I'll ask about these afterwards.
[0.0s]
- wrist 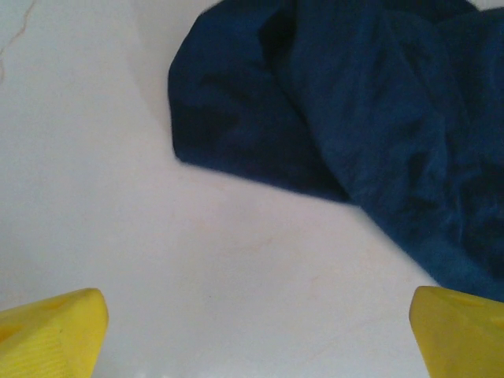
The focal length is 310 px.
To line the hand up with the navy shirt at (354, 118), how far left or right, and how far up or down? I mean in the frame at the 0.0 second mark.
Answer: 6.2 centimeters to the right / 2.7 centimeters up
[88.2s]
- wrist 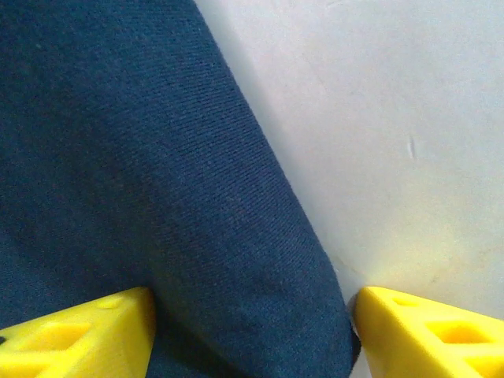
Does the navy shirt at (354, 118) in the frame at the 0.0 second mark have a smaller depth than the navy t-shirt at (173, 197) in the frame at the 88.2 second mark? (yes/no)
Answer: no
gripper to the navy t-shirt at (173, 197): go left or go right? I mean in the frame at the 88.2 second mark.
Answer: left
